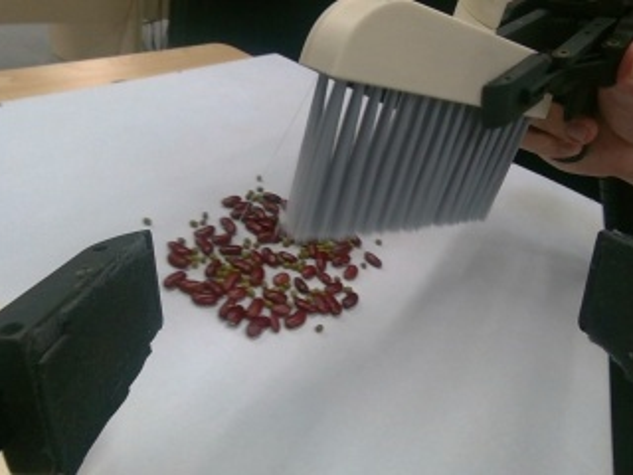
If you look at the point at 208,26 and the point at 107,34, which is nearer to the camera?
the point at 208,26

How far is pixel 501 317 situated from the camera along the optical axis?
300mm

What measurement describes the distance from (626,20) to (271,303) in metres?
0.236

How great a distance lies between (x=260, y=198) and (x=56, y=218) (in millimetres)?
138

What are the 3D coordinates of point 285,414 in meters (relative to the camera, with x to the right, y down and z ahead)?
(-0.015, 0.086, 0.207)

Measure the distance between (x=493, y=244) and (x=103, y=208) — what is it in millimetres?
312

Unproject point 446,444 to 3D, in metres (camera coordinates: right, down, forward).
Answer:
(0.066, 0.105, 0.215)

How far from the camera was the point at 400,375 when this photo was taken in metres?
0.242

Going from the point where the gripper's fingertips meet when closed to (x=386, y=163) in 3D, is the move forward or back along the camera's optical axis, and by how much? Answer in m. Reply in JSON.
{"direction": "forward", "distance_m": 0.076}

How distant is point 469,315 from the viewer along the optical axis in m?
0.295

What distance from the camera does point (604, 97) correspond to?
0.250 meters

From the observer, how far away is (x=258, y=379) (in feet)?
0.718

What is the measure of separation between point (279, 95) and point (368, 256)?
0.294 m

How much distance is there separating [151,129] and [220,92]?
131 mm

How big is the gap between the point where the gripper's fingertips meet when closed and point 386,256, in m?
0.218

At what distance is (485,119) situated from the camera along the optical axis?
20.2 centimetres

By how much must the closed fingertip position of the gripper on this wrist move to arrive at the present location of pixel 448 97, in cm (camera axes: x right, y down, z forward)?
(4.5, -6.2, 7.3)

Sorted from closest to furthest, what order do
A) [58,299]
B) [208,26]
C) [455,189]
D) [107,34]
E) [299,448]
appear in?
1. [58,299]
2. [299,448]
3. [455,189]
4. [208,26]
5. [107,34]

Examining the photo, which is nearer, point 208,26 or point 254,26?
point 254,26

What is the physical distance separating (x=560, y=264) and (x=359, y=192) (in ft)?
0.906

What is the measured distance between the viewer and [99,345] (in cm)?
7.0

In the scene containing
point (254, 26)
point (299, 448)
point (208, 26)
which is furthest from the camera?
point (208, 26)

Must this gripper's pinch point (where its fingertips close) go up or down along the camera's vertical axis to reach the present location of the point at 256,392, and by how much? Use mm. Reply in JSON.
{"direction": "down", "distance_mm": 75}

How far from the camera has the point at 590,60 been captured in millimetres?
206

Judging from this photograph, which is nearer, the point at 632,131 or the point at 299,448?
the point at 299,448

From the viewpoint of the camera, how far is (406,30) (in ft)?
0.510

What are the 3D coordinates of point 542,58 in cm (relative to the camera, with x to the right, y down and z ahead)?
(10.6, -8.4, 19.8)
